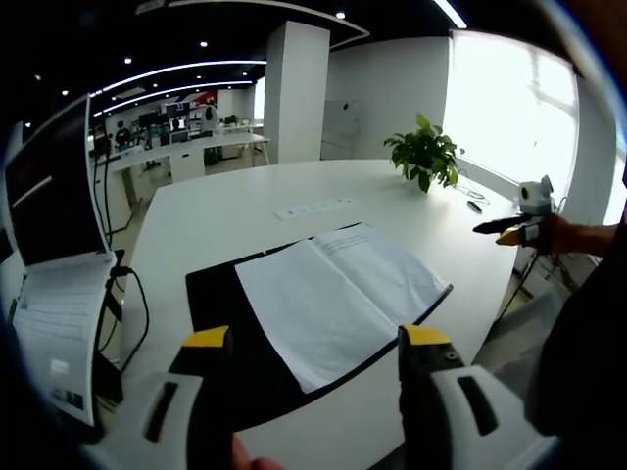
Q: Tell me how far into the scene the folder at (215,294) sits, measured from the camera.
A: about 13.4 in
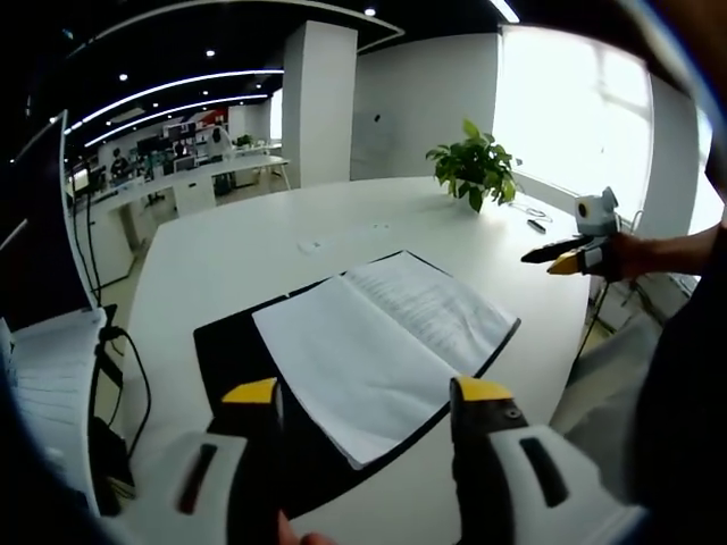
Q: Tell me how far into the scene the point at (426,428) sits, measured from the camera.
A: about 8.9 in
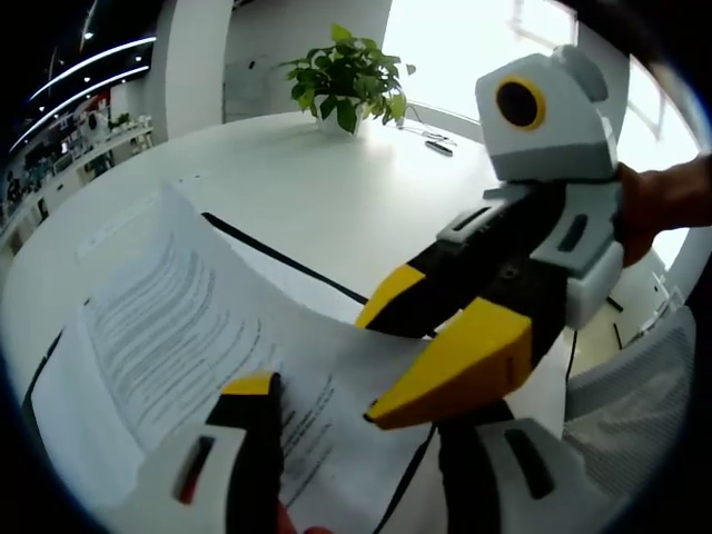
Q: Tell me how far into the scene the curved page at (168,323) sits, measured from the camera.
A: about 5.1 in
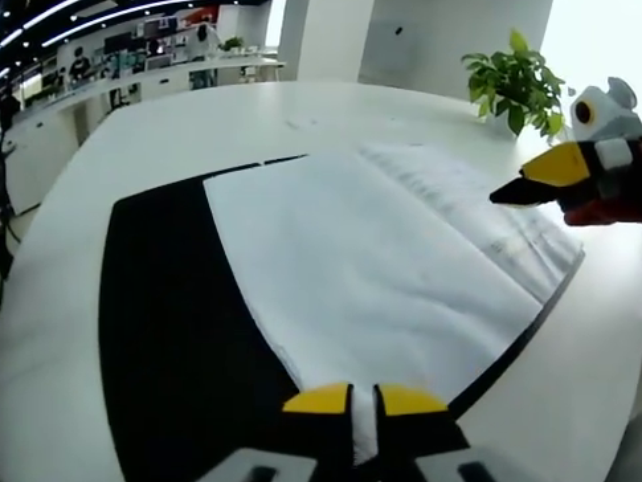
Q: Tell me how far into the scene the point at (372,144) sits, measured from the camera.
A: about 14.9 in
